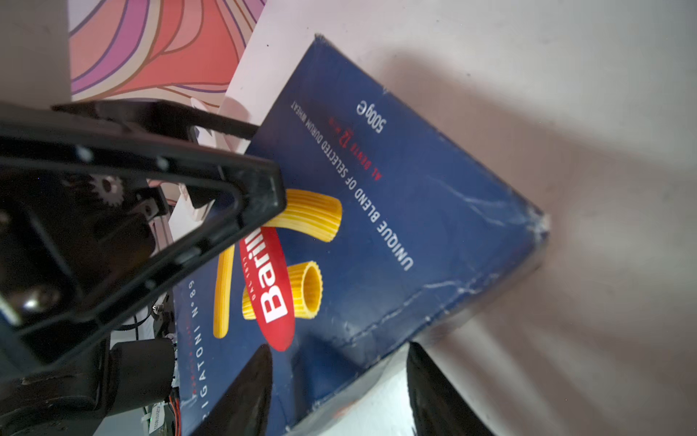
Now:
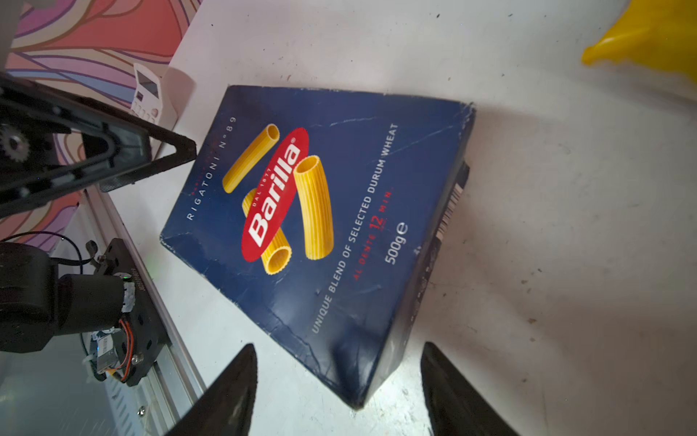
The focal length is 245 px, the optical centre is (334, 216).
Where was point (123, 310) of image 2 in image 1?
[173, 384]
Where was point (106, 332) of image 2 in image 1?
[158, 405]
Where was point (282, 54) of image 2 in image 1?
hidden
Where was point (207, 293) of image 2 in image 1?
hidden
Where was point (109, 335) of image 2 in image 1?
[161, 407]
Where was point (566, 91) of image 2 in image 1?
out of view
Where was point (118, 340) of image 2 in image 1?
[169, 416]
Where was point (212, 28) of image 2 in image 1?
[267, 48]
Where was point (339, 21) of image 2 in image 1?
[439, 13]
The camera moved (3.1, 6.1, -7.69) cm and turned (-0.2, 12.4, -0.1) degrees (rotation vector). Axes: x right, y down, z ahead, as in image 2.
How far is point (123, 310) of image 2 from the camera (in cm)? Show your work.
Match in image 1: (173, 384)
Lens distortion: small, but non-square pixels can throw off triangulation
Depth by eye ≈ 29.8 cm
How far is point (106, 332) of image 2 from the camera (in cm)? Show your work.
Match in image 1: (158, 405)
Lens distortion: small, but non-square pixels can throw off triangulation
Depth by eye ≈ 30.9 cm
